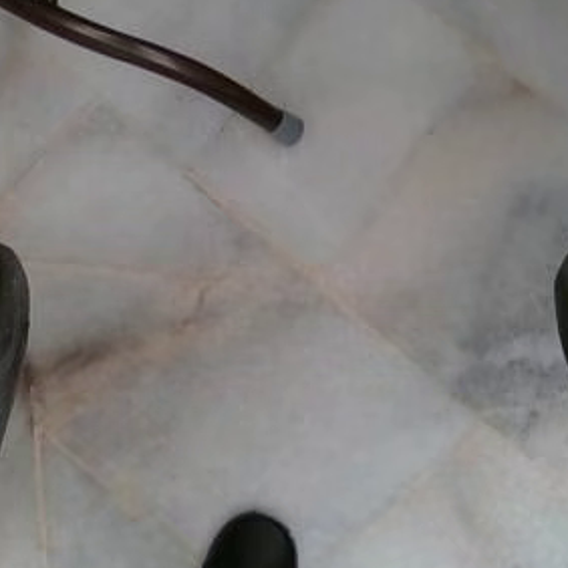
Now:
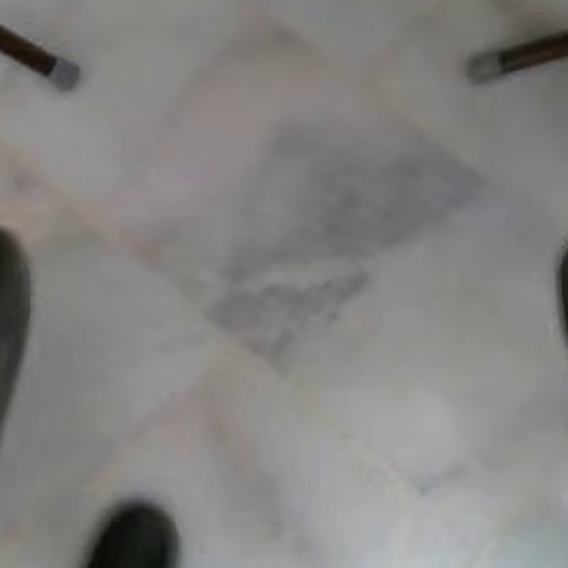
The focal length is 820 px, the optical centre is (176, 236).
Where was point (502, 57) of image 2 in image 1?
out of view
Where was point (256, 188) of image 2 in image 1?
[496, 255]
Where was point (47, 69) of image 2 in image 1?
[274, 122]
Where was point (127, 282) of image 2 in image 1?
[362, 353]
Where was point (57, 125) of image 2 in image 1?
[279, 182]
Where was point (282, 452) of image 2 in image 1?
[535, 541]
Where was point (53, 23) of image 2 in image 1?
[267, 70]
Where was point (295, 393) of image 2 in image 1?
[546, 479]
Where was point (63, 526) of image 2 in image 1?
out of view
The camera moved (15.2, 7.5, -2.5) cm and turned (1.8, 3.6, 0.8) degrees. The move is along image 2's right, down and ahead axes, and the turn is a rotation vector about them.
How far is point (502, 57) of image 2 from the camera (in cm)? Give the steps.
Same point in image 1: out of view, so can't triangulate
Depth ~ 74.2 cm
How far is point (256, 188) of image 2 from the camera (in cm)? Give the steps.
Same point in image 1: (496, 255)
Lens distortion: small
Corrected for the turn = (496, 255) rotated by (-1.8, -3.6, -0.8) degrees = (439, 276)
Shift in x = 439 - 256 = 183 px
Pixels from centre = 439 - 176 = 263 px
Depth = (focal length * move right - pixels from centre * move ahead) / shift = (820 * 15.2 - 263 * (-2.5)) / 183 = (12464 - (-657.5)) / 183 = 13121.5 / 183 = 71.7 cm
